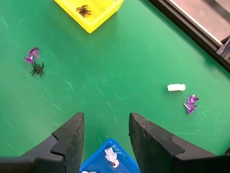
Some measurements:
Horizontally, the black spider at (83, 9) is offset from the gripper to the left.
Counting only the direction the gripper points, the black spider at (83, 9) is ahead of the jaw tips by 30.9 cm.
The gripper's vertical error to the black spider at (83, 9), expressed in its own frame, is 9.5 cm up.
